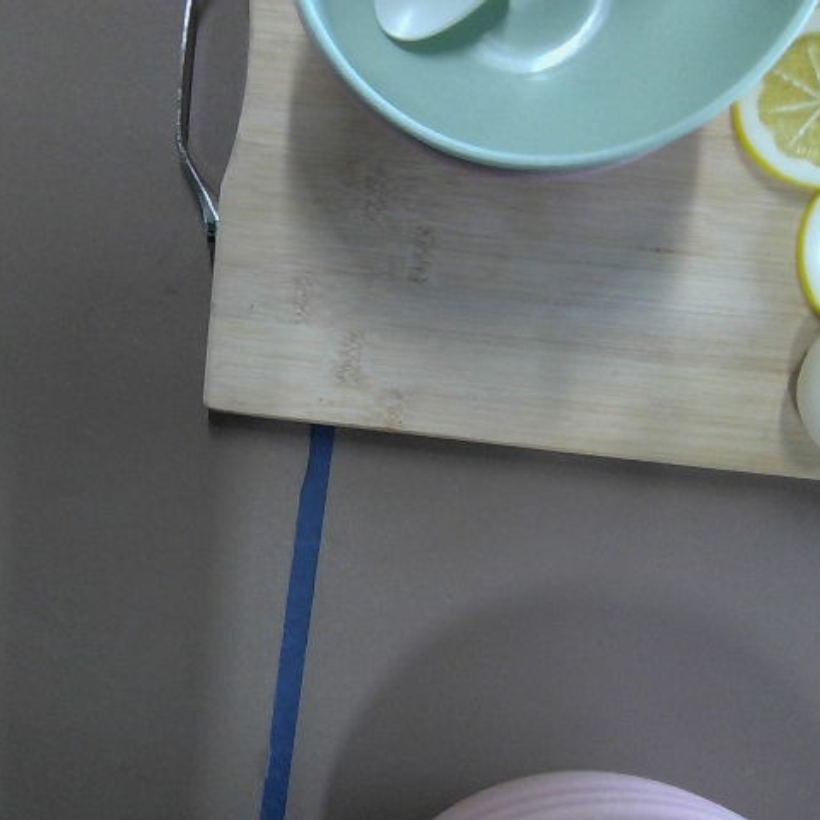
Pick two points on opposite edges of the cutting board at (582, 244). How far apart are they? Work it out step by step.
Physical size ≈ 19.8 cm
Endpoints: (220, 202), (794, 269)
Size in pixels = √((794 − 220)² + (269 − 202)²) = 578 px
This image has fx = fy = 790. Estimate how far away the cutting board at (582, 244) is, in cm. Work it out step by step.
Distance from the camera = focal length × physical size ÷ size in pixels = 790 × 19.8 ÷ 578 = 27.1 cm
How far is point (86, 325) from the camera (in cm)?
29.6
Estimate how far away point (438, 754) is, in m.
0.310
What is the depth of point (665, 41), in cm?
22.2
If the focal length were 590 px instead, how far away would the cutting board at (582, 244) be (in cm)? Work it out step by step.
Distance from the camera = focal length × physical size ÷ size in pixels = 590 × 19.8 ÷ 578 = 20.2 cm
